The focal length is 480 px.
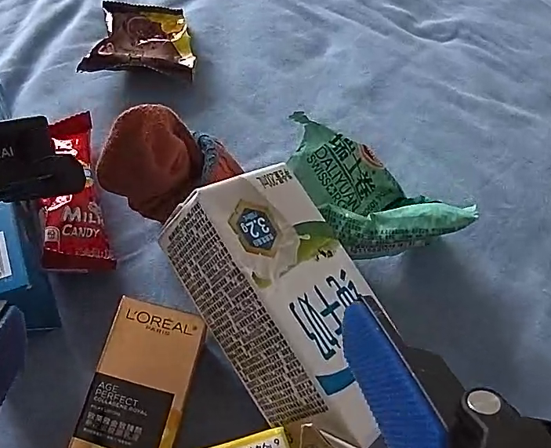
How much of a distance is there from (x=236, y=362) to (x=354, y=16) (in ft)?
1.001

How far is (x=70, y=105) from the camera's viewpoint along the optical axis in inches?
11.64

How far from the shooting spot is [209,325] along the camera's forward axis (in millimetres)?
183

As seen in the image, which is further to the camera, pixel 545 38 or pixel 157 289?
pixel 545 38

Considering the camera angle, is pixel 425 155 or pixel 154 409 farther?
pixel 425 155

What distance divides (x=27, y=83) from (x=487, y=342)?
1.128ft

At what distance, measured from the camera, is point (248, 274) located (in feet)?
0.533

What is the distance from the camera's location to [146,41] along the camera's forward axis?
31.2 centimetres

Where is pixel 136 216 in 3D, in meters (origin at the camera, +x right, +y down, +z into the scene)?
(-0.074, -0.003, 0.249)

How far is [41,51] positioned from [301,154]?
249 millimetres

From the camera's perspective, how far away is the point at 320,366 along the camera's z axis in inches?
6.27

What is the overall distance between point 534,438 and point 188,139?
0.165m

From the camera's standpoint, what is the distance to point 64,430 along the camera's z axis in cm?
18.6

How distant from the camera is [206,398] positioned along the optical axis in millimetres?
203

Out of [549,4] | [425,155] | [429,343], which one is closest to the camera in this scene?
[429,343]

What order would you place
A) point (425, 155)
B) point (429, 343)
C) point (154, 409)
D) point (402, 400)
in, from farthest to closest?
point (425, 155) > point (429, 343) > point (154, 409) > point (402, 400)

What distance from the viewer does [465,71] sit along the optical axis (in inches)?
13.40

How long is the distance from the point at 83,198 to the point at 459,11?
0.363 metres

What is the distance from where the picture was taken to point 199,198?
6.61 inches

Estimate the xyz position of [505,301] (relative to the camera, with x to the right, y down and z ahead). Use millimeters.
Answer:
(128, 44, 241)

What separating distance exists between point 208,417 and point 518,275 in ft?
0.598

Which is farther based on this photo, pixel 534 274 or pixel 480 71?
pixel 480 71

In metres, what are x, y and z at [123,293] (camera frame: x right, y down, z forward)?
(-0.073, 0.035, 0.225)
